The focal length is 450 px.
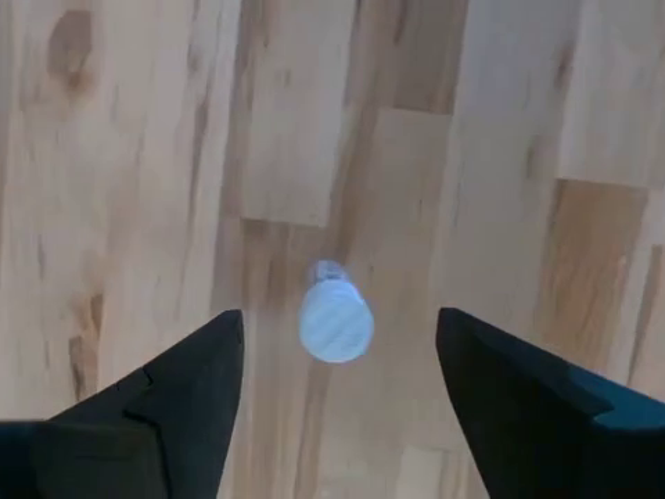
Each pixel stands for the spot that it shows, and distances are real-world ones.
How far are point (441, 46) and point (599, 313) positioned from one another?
4.97 inches

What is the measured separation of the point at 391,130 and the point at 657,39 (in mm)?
109

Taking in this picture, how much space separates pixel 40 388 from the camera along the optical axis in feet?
0.593

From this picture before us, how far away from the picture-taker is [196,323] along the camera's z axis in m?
0.182

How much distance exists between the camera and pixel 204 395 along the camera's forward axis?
0.073 m

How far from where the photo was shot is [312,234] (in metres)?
0.181

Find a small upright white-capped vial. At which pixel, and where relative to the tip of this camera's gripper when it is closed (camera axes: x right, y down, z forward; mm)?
(335, 322), offset (-3, -3, -13)

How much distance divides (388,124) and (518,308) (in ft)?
0.302

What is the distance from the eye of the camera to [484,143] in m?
0.181

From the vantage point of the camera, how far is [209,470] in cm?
7.8

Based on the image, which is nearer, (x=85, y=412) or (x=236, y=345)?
(x=85, y=412)

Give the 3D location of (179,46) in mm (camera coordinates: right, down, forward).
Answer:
(-60, -79, 171)

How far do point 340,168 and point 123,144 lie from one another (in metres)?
0.086

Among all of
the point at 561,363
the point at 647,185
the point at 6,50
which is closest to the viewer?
the point at 561,363

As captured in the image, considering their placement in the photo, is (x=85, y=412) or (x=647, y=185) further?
(x=647, y=185)

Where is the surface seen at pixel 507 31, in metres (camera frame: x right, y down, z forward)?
(0.068, -0.085, 0.178)

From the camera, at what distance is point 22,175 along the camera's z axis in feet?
0.563

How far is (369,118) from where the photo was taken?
0.178 metres
